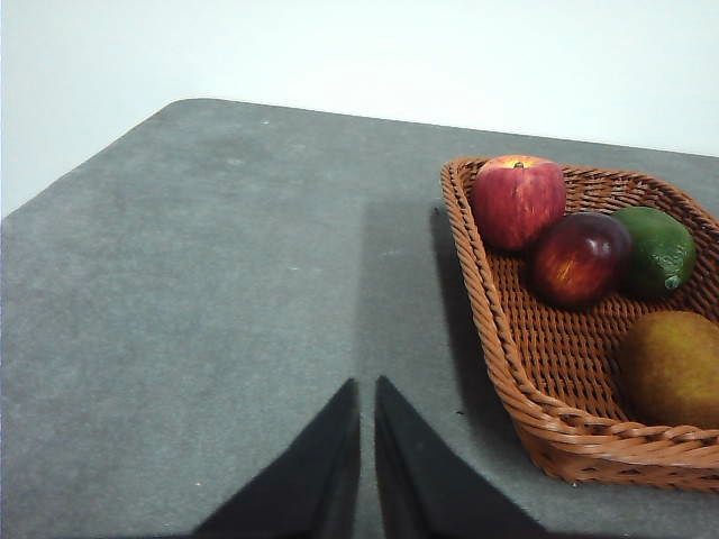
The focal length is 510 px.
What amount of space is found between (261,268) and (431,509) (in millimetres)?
309

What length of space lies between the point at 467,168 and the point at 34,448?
1.124ft

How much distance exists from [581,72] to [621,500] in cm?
58.4

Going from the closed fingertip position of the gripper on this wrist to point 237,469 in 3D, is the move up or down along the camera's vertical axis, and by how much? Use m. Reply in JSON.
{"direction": "down", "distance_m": 0.061}

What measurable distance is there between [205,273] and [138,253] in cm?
5.4

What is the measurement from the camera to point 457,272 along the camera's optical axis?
38.9 centimetres

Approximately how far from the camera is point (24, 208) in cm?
40.6

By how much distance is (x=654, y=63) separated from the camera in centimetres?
65.6

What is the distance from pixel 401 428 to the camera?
0.095 metres

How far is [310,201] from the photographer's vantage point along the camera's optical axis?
0.467m

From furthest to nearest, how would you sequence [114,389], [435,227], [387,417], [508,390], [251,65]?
1. [251,65]
2. [435,227]
3. [114,389]
4. [508,390]
5. [387,417]

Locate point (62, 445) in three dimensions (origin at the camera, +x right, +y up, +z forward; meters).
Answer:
(-0.139, -0.080, 0.232)

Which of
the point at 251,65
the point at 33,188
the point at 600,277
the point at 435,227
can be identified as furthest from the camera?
the point at 33,188

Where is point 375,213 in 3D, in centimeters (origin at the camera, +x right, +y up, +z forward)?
(0.7, 5.1, 46.0)

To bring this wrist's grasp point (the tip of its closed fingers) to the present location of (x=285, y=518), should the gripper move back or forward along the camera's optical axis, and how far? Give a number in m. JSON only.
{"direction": "back", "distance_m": 0.053}

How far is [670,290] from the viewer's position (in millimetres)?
337

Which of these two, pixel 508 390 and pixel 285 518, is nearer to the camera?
pixel 285 518

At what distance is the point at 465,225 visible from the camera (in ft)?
1.079

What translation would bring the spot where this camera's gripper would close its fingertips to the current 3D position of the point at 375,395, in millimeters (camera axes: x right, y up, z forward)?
(3, -38, 153)

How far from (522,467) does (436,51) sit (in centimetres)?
55.5

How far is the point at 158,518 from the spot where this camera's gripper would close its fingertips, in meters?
0.141

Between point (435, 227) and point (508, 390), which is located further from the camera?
point (435, 227)

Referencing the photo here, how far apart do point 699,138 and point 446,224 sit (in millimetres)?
489

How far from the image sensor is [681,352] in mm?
250

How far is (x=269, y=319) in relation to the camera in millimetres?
322

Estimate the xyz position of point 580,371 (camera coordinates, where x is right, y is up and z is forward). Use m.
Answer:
(0.122, -0.058, 0.295)

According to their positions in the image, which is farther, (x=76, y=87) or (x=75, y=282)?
(x=76, y=87)
